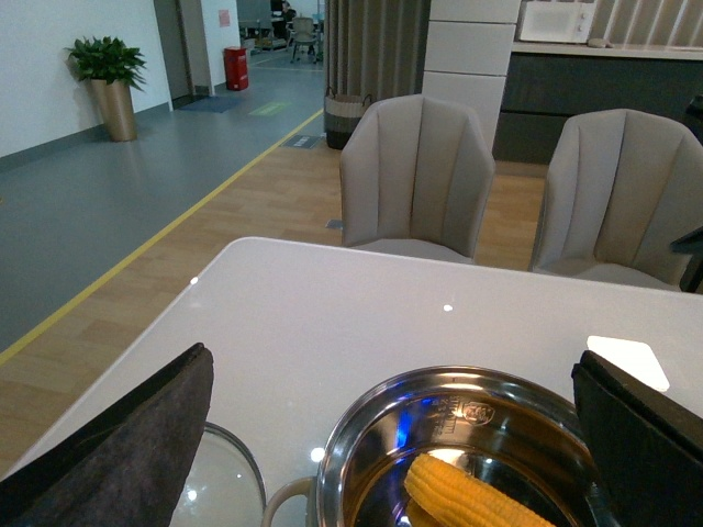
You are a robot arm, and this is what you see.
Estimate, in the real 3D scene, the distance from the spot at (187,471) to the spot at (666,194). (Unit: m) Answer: 1.56 m
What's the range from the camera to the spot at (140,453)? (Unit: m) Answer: 0.07 m
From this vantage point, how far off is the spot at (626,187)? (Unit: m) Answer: 1.32 m
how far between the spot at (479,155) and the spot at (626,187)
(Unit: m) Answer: 0.46 m
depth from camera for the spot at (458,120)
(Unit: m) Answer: 1.35 m
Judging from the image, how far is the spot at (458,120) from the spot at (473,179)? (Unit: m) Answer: 0.19 m
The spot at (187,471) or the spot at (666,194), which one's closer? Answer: the spot at (187,471)
